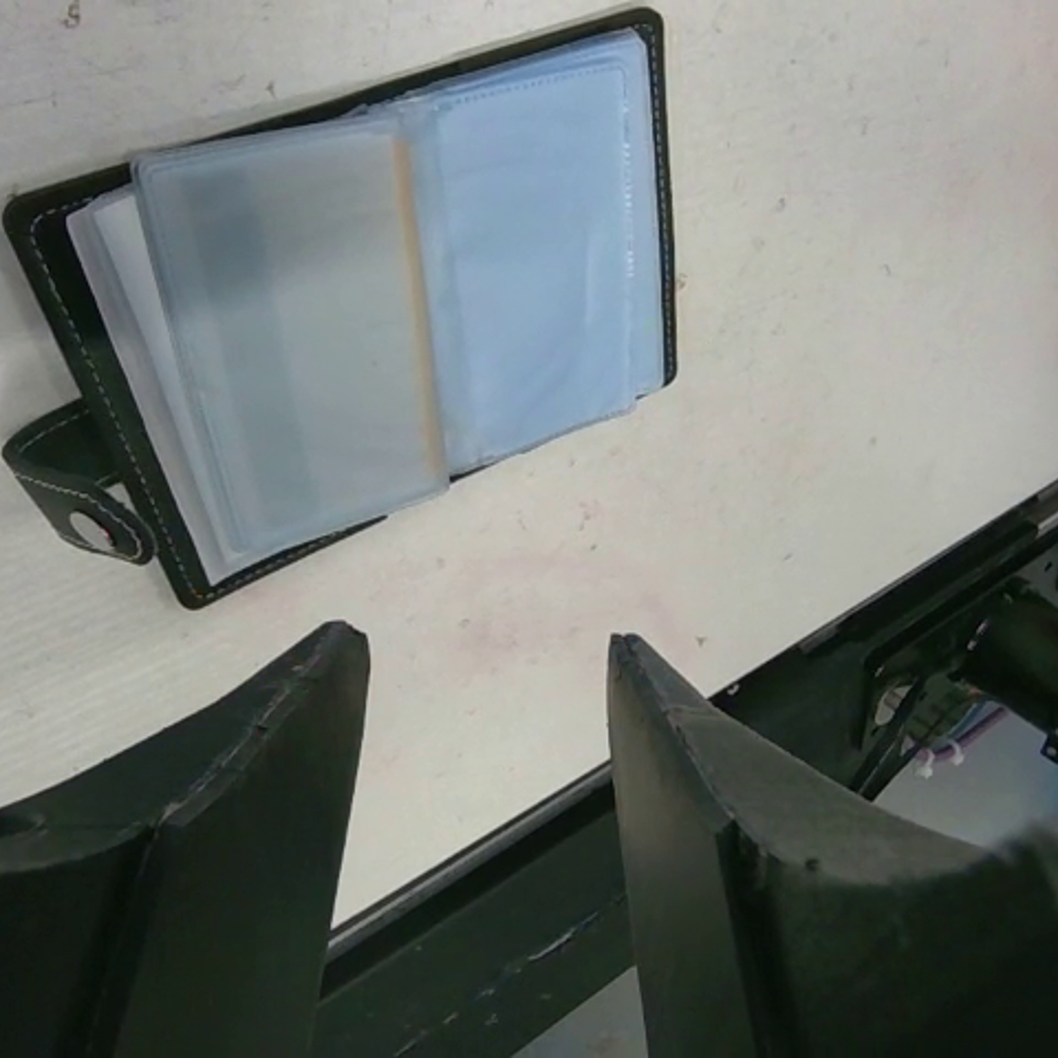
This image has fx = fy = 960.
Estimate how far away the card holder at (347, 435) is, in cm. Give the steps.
Real size ≈ 16.5 cm
Opposite edges: (28, 425), (670, 228)
Apparent size = √((670 - 28)² + (425 - 228)²) = 672 px
Distance = focal length × real size / apparent size = 960 × 16.5 / 672 = 23.6 cm
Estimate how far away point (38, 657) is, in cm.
22.5
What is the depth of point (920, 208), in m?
0.334
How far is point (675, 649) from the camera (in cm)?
37.8
